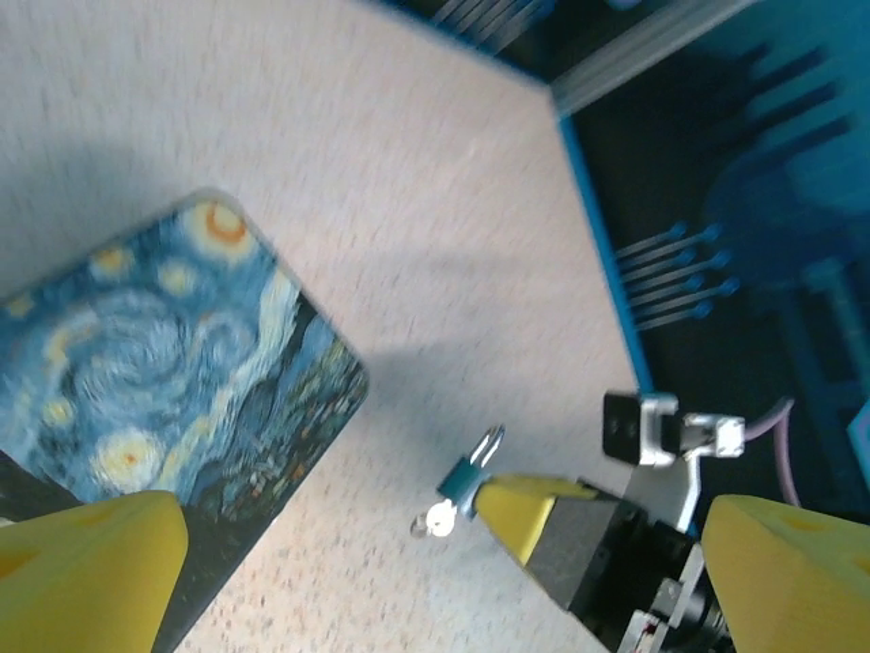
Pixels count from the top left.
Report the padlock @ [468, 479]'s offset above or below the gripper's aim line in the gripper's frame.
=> Down by 122 mm.
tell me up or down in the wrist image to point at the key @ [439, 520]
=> Down.
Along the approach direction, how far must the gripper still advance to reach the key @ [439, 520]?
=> 128 mm.
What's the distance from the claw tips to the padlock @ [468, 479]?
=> 186 mm.
